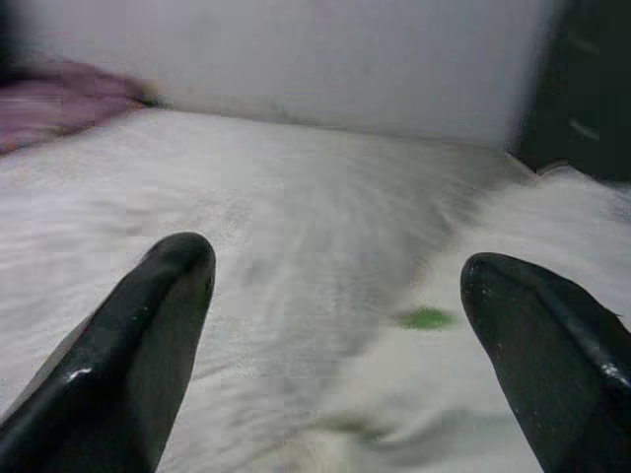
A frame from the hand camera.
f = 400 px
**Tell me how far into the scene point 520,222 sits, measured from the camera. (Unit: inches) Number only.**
15.7

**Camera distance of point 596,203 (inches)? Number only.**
17.0

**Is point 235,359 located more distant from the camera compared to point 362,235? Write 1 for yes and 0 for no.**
0

